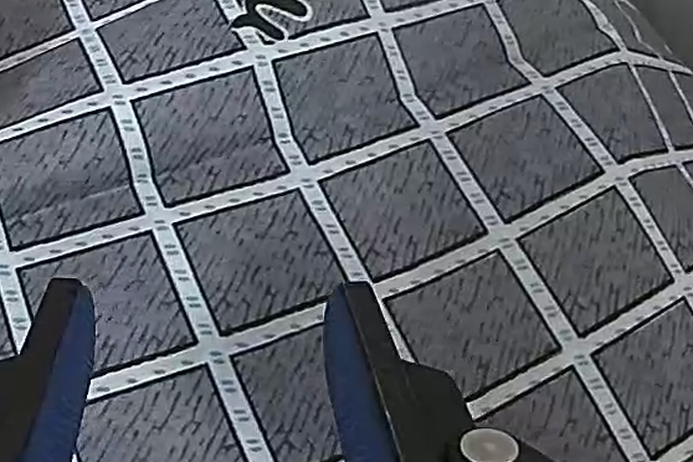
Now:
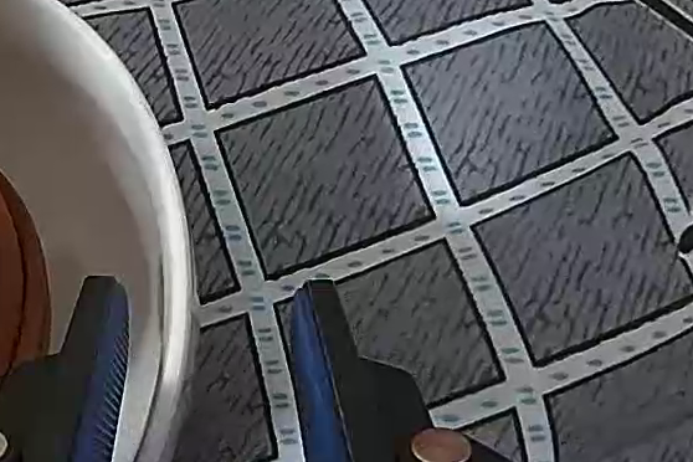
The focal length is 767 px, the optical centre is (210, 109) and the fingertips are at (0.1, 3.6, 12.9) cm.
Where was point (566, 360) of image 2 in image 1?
[145, 81]
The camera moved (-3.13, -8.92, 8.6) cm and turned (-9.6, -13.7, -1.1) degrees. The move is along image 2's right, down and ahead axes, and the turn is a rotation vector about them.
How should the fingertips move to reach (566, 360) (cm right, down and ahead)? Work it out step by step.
In image 1: (145, 81)
Lens distortion: large, but it has little effect on this depth
Corrected for the turn = (145, 81) rotated by (9.6, 13.7, 1.1) degrees = (332, -51)
Disparity in y = -51 - 360 = -411 px
Pixels from centre = -51 - 109 = -160 px
Depth = (focal length * move down - pixels from centre * move ahead) / disparity = (767 * (-8.92) - (-160) * 8.6) / (-411) = (-6841.64 - (-1376)) / (-411) = -5465.64 / (-411) = 13.3 cm
Right of the camera ≈ 7.0 cm
Down from the camera ≈ 4.9 cm
Offset = (right, down, depth) - fingertips = (7.0, 4.9, 13.3) - (0.1, 3.6, 12.9) = (6.9, 1.3, 0.4) cm
Between the fingers? no
